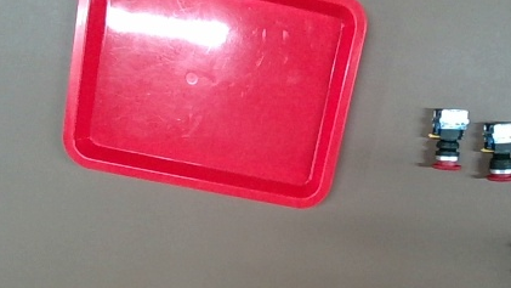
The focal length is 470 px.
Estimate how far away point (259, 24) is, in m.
0.577
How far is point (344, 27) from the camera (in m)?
0.578
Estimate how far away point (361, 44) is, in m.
0.563
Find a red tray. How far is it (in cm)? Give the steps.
Pixel: (216, 74)
Endpoints: (73, 49), (350, 103)
Span in the image = √((350 - 73)² + (103 - 49)²) = 282 px
True span ≈ 33.5 cm
Depth = focal length × true span / span in the image = 470 × 33.5 / 282 = 55.8 cm
